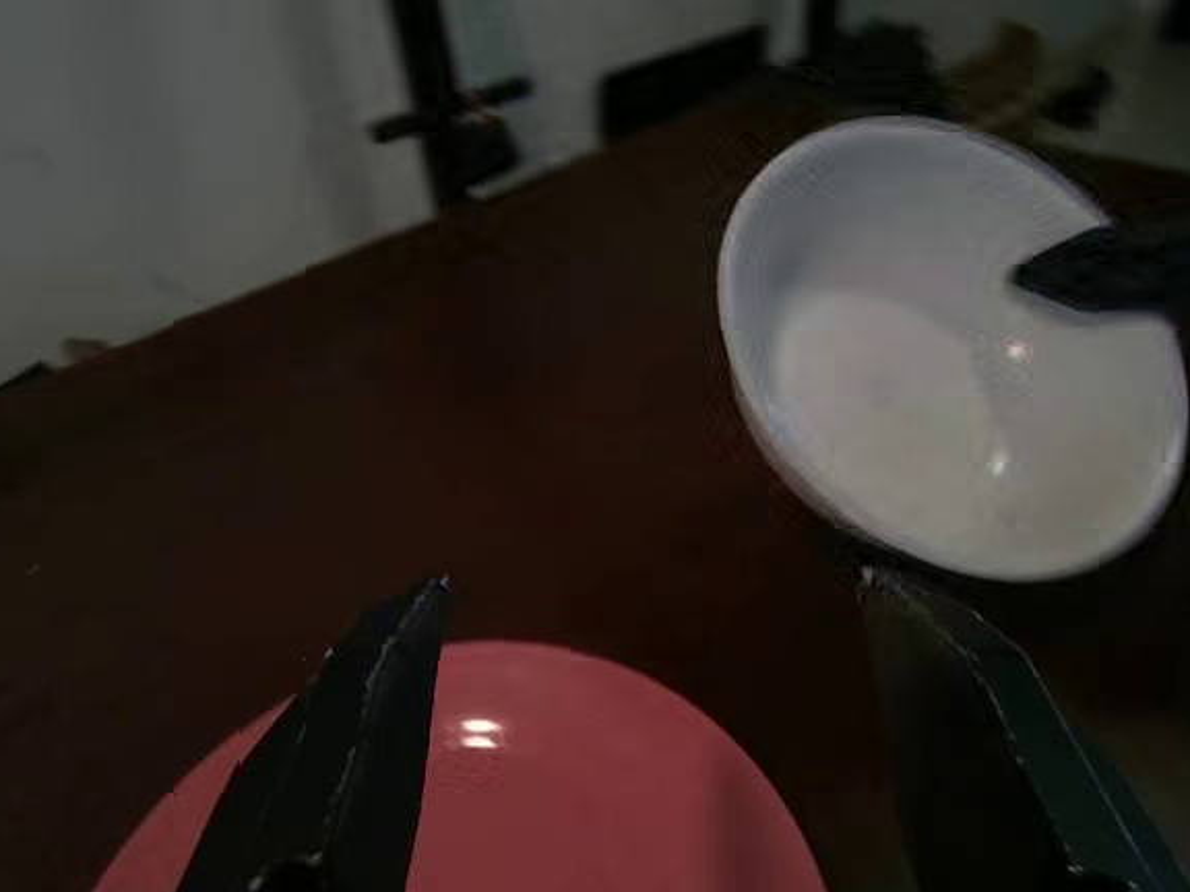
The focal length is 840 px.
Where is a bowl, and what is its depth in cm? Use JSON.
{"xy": [953, 403], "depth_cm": 29.2}
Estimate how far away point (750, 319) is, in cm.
26.1
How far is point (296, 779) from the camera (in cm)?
7.1
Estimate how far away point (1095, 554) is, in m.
0.24
